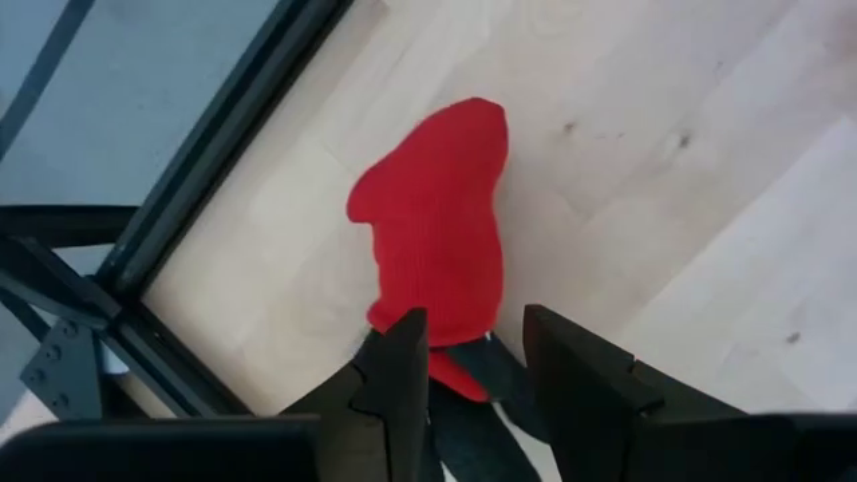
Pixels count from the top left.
Q: Based on the wrist camera image, which vertical direction must the end effector shift to point directly at the black frame rail at pixel (201, 174)?
Up.

State the lateral offset of the black frame rail at pixel (201, 174) with respect to the gripper tips. (Unit: mm)
Left 129 mm.

Give me the depth of the black frame rail at pixel (201, 174). (Unit: mm)
221 mm.

